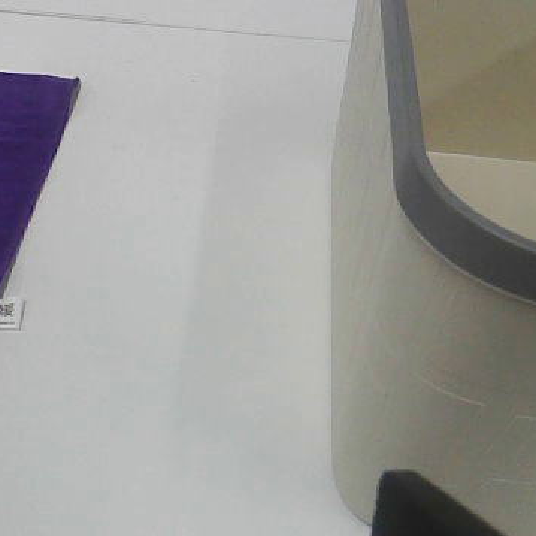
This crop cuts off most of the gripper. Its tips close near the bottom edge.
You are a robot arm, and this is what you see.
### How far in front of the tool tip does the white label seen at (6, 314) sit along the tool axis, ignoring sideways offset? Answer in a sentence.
The approach depth from the fingertips to the white label seen at (6, 314) is about 34.9cm.

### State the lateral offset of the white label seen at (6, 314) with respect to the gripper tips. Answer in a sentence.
Lining my fingers up with the white label seen at (6, 314) takes a sideways move of 9.0cm to the left.

